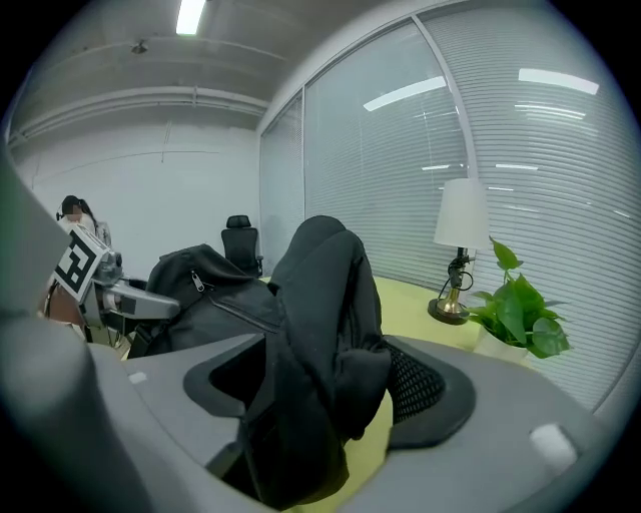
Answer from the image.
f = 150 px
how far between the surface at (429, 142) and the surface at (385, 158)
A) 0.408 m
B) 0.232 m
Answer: B) 0.232 m
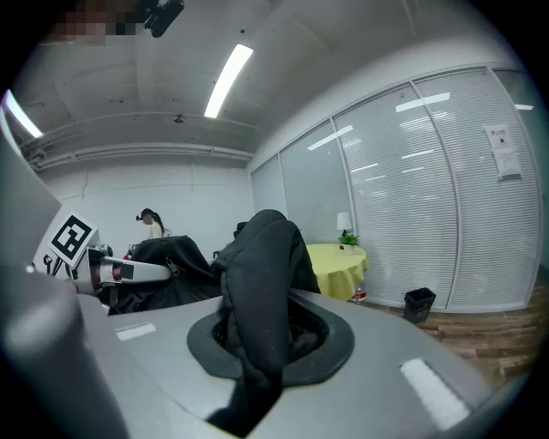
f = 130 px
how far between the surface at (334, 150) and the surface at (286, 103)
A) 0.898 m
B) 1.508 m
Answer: B) 1.508 m
